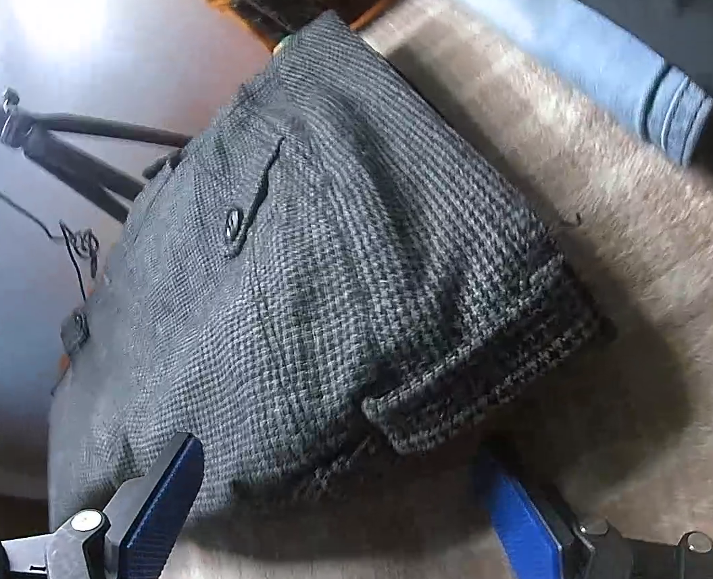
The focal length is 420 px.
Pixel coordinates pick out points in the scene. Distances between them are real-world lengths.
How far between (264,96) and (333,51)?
4.9 centimetres

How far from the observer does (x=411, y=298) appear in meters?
0.10

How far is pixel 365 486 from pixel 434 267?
81 millimetres

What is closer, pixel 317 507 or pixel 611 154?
pixel 611 154

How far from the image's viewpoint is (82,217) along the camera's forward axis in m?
0.36

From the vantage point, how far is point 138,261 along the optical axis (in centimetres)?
26.0

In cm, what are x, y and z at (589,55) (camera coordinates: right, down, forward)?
(7.4, -7.5, 10.2)

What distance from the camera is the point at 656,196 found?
0.10m

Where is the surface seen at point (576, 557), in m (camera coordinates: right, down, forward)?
(0.045, 0.052, 0.062)

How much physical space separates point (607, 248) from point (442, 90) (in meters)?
0.11

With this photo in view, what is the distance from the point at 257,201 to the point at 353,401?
0.11 metres

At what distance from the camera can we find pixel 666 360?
0.09 m

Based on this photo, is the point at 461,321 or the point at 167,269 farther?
the point at 167,269

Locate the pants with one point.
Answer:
(315,288)

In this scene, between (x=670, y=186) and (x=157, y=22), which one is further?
(x=157, y=22)

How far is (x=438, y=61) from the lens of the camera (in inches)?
7.06

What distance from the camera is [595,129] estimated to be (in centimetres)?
11.8

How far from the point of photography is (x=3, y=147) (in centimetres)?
26.5
